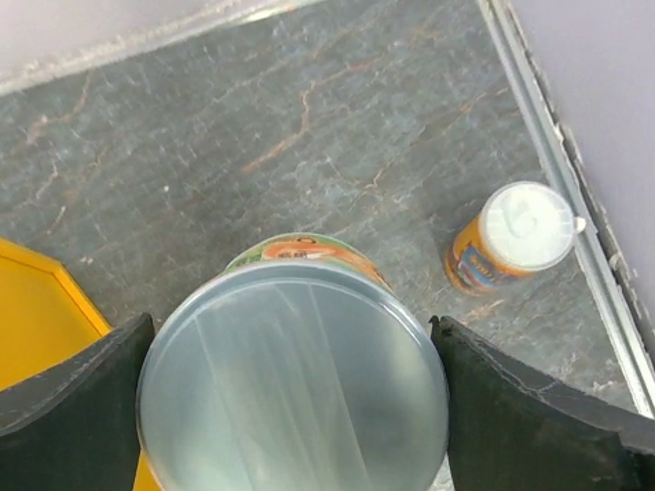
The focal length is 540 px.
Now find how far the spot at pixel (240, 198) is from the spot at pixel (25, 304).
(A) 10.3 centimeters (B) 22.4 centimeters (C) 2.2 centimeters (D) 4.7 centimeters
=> (B) 22.4 centimeters
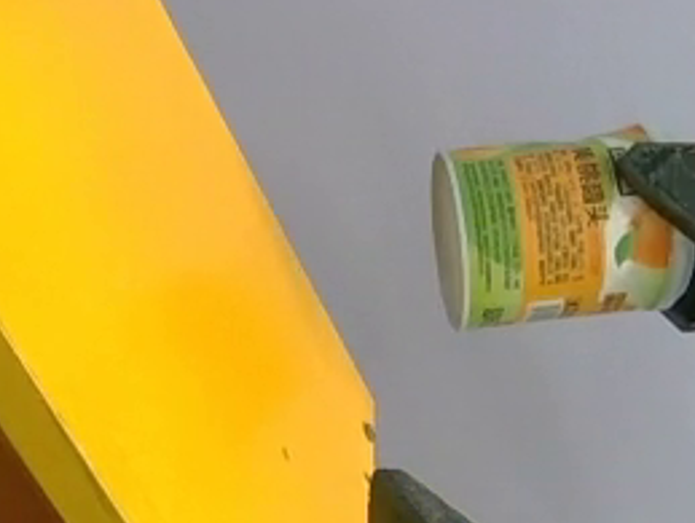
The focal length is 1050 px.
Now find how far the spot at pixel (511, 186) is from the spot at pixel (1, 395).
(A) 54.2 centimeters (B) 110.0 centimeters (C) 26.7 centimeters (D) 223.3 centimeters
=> (C) 26.7 centimeters
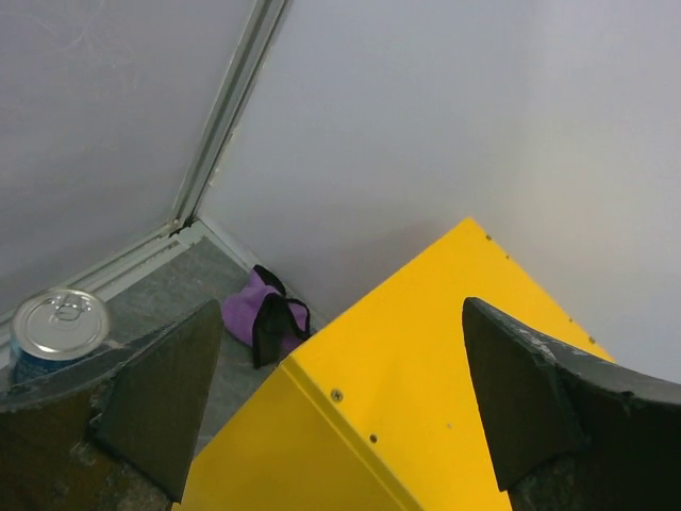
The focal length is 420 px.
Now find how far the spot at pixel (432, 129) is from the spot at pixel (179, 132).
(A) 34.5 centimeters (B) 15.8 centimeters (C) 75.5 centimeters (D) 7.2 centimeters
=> (A) 34.5 centimeters
